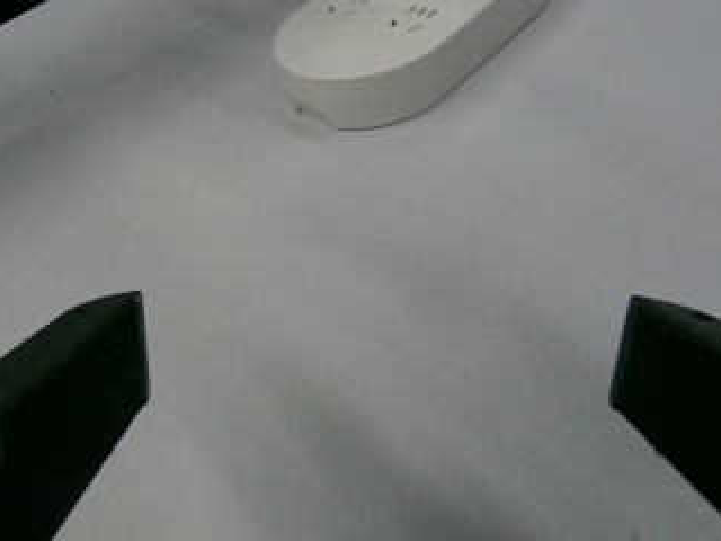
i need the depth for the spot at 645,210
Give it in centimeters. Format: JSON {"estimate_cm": 19}
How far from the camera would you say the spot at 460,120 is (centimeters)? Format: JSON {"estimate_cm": 24}
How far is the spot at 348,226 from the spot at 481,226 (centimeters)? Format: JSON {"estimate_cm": 5}
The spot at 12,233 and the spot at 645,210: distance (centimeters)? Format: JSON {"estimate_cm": 30}
